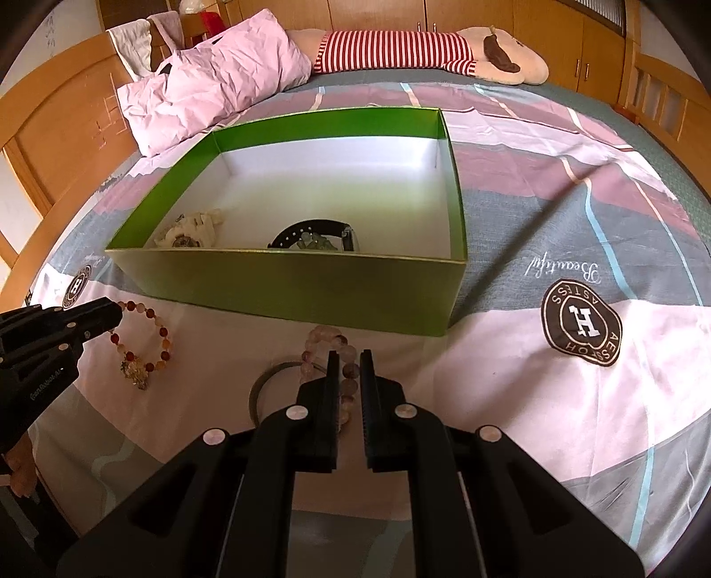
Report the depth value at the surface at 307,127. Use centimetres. Looks like 26.1 centimetres.
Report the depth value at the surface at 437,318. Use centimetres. Looks like 14.9 centimetres.
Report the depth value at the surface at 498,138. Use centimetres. Looks like 32.1 centimetres.
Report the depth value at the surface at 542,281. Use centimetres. Looks like 18.0 centimetres.
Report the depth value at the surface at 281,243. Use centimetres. Looks like 21.1 centimetres.
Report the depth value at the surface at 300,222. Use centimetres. Looks like 21.4 centimetres.
